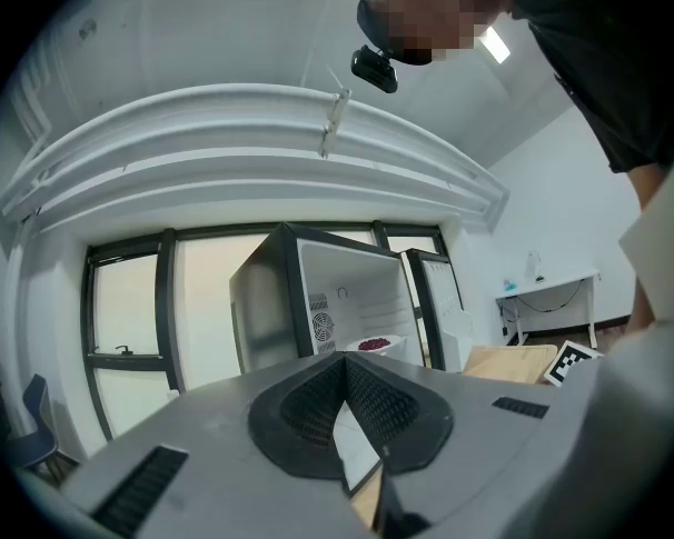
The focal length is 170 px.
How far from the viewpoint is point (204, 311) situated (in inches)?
35.60

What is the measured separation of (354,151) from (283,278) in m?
1.016

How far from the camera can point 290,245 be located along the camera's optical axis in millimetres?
223

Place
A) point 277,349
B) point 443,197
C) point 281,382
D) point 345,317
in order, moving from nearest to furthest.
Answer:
point 281,382, point 277,349, point 345,317, point 443,197

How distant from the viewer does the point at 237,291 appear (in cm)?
37.3

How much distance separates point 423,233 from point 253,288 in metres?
1.780

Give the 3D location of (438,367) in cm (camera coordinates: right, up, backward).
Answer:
(30.2, -29.3, -41.2)

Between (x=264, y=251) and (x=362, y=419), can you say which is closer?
(x=362, y=419)

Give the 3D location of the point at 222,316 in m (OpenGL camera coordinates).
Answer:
(-0.730, -0.297, -0.940)

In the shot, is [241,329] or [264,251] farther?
[241,329]

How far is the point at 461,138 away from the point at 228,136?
273.0cm

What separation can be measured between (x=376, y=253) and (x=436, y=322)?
28.1 cm

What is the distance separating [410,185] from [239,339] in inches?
62.58

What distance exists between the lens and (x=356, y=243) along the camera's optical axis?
13.49 inches

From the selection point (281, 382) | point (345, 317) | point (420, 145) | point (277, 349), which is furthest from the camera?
point (420, 145)

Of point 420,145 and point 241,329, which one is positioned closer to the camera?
point 241,329

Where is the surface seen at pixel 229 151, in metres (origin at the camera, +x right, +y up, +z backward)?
(-0.601, 0.659, -0.736)

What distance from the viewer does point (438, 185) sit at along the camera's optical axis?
4.438 ft

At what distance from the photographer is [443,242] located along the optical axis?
1749 mm

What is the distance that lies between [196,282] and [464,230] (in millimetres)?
2457

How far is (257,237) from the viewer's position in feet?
3.733

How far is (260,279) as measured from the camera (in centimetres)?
26.6

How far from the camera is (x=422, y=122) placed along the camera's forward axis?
1.473 m
